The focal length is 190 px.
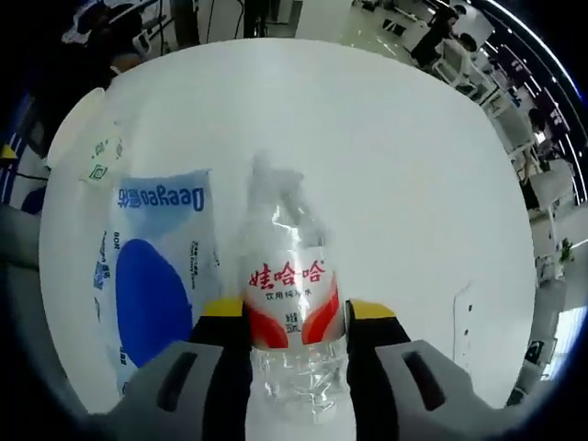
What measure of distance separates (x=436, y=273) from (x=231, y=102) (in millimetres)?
273

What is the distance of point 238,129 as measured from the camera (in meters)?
0.161

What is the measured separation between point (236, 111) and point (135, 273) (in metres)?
0.174

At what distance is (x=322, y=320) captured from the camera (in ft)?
0.268

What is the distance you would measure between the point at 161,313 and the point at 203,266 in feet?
0.177

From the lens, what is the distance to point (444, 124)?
0.764ft

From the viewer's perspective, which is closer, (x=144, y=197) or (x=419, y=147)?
(x=144, y=197)

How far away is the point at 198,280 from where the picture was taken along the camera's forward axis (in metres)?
0.120

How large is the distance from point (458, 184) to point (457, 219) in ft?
0.186

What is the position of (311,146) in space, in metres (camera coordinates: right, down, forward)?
(0.013, -0.063, 0.166)

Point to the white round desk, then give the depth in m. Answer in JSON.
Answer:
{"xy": [404, 166], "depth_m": 0.180}

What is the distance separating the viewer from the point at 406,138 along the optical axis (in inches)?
7.69

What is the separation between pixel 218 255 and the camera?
0.419 feet

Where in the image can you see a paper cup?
[92, 152]

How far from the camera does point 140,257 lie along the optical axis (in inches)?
4.43

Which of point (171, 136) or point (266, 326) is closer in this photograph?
point (266, 326)

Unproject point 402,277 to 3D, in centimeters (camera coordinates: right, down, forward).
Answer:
(9.1, 5.3, 14.3)

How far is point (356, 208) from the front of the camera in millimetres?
155

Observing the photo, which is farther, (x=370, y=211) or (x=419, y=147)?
(x=419, y=147)
